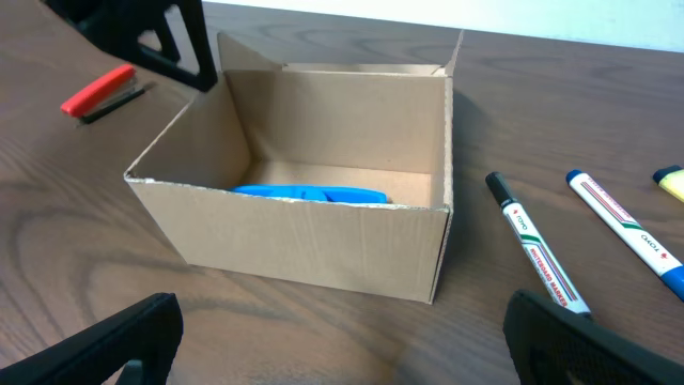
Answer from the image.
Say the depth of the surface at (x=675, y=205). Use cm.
It's about 27.4 cm away.
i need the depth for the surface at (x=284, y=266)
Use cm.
It's about 23.9 cm away.
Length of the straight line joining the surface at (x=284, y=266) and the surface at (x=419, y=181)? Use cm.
About 14.7 cm, straight-line.
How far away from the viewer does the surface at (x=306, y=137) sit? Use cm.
Roughly 32.2 cm.
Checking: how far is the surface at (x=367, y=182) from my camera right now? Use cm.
31.8 cm.
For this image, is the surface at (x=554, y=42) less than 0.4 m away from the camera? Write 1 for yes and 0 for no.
0
